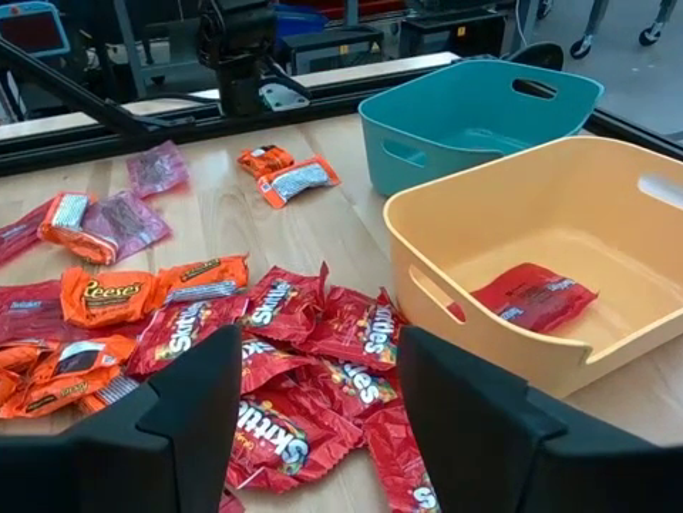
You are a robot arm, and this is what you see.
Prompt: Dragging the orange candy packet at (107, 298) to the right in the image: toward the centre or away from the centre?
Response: toward the centre

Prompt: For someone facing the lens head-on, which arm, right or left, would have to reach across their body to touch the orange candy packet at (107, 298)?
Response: left

